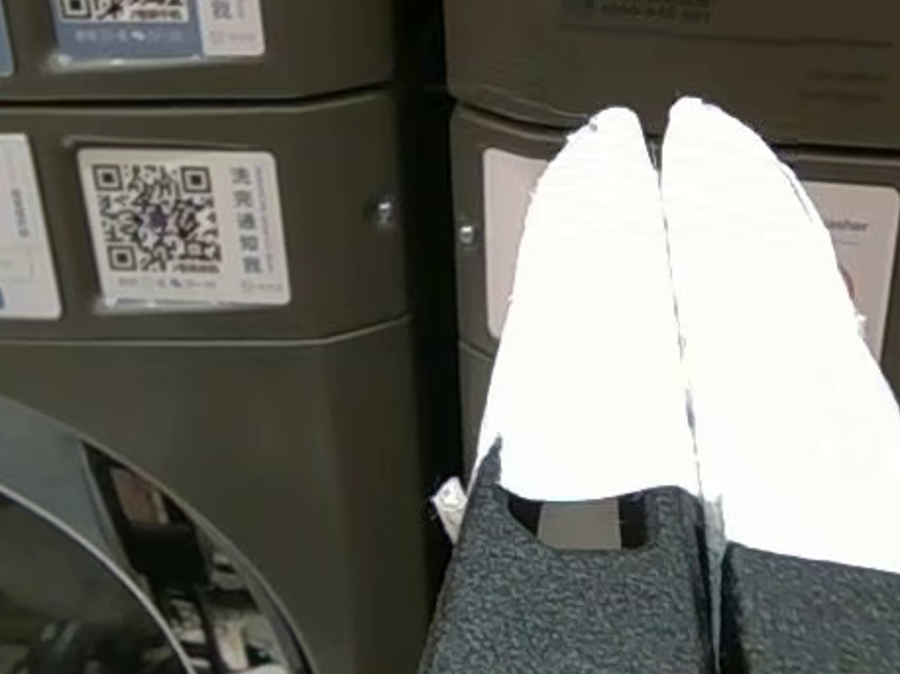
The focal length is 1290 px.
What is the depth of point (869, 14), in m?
0.53
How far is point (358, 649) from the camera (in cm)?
77.7
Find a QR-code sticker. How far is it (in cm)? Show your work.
Position in the image: (183, 209)
Opposite edges: (91, 227), (281, 227)
Apparent size = 281 - 91 = 190 px
True size ~ 9.7 cm
Depth = focal length * true size / apparent size = 1290 * 9.7 / 190 = 65.9 cm
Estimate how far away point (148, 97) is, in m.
0.62
